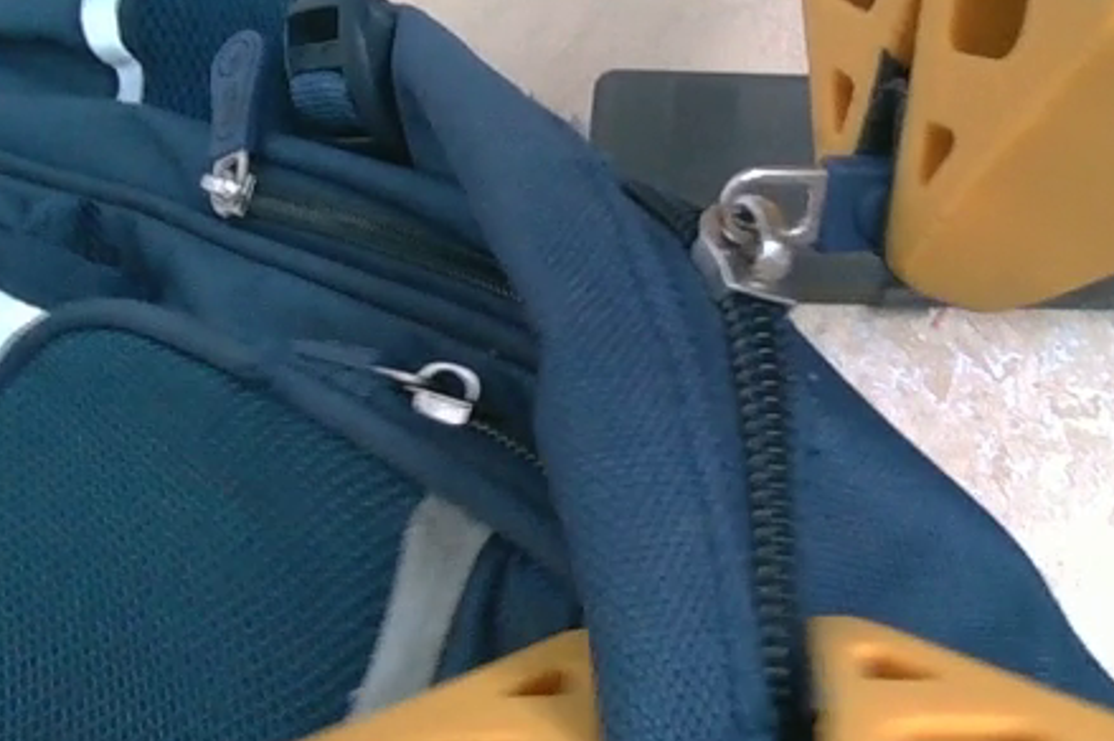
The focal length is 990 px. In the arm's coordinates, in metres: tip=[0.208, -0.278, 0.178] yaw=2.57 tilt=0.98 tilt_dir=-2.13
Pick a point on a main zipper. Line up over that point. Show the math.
Main zipper: pixel (767, 485)
Spot straight below the gripper: (708, 666)
Offset right in the image: about 0.005 m
Offset up in the image: about 0.013 m
Image right, in the arm's axes = (cos(yaw), sin(yaw)) = (cos(2.57), sin(2.57)) = (-0.841, 0.541)
Image up, in the arm's axes = (-sin(yaw), cos(yaw)) = (-0.541, -0.841)
Move = offset right * image right + offset up * image up = 0.005 * (-0.841, 0.541) + 0.013 * (-0.541, -0.841) = (-0.011, -0.008) m
New position = tip + move = (0.208, -0.278) + (-0.011, -0.008) = (0.197, -0.286) m
Length of the move = sqrt((-0.011)^2 + (-0.008)^2) = 0.014 m
Already lined up (within 0.02 m)? 0.014 < 0.02, so yes
